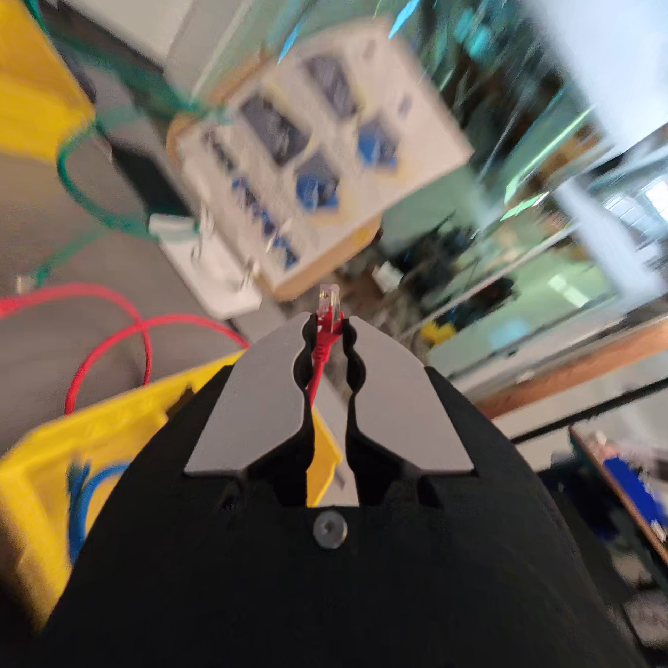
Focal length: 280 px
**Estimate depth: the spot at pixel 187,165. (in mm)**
448 mm

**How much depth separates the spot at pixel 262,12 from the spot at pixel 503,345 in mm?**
1282 mm

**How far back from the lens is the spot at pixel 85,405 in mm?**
310 mm

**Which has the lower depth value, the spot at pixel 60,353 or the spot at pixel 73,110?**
the spot at pixel 60,353

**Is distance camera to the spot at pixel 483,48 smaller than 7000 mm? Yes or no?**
yes

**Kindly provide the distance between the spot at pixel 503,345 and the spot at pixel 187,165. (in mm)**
4346 mm

